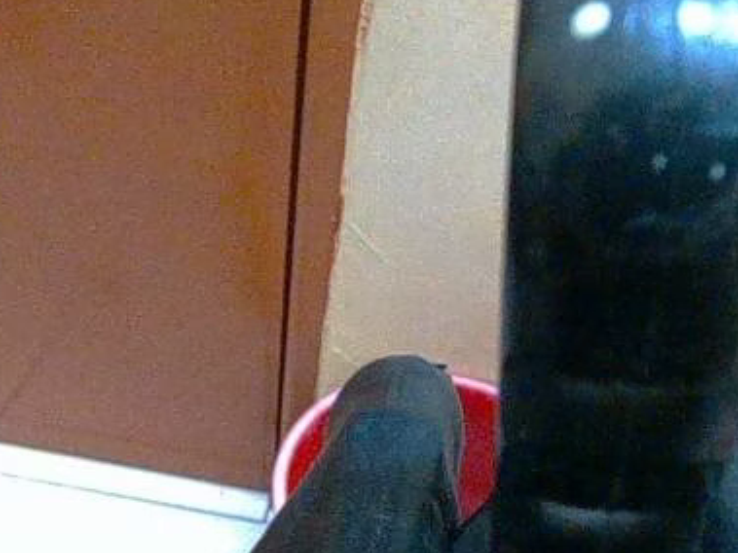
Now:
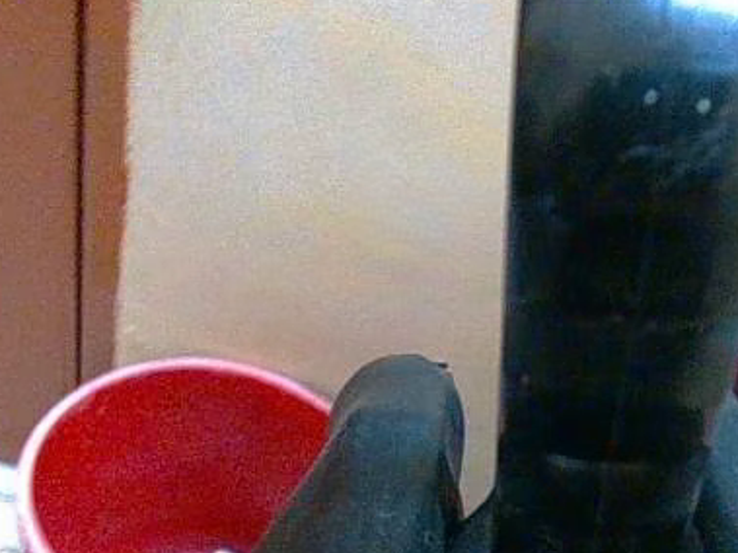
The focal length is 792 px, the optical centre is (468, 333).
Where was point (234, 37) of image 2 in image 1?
[458, 63]
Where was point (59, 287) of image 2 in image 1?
[267, 316]
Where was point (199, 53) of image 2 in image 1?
[421, 81]
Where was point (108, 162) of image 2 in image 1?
[322, 195]
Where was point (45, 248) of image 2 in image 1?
[256, 281]
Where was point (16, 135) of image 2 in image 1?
[233, 178]
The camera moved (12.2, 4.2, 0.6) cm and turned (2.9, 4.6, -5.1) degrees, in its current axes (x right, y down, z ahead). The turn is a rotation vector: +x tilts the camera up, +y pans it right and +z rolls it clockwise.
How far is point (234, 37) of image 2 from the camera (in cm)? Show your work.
In image 1: (458, 63)
Lens distortion: small
Without the rotation = (458, 63) rotated by (-2.9, -4.6, 5.1) degrees = (417, 104)
Parallax in x = 417 - 234 = 183 px
Pixels from centre = 417 - 468 = -51 px
Depth = (focal length * move right - pixels from centre * move ahead) / parallax = (792 * 12.2 - (-51) * 0.6) / 183 = (9662.4 - (-30.6)) / 183 = 9693 / 183 = 53.0 cm
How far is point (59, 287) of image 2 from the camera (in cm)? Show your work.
In image 1: (267, 316)
Lens distortion: small
Without the rotation = (267, 316) rotated by (-2.9, -4.6, 5.1) degrees = (199, 335)
Parallax in x = 199 - 59 = 140 px
Pixels from centre = 199 - 468 = -269 px
Depth = (focal length * move right - pixels from centre * move ahead) / parallax = (792 * 12.2 - (-269) * 0.6) / 140 = (9662.4 - (-161.4)) / 140 = 9823.8 / 140 = 70.2 cm
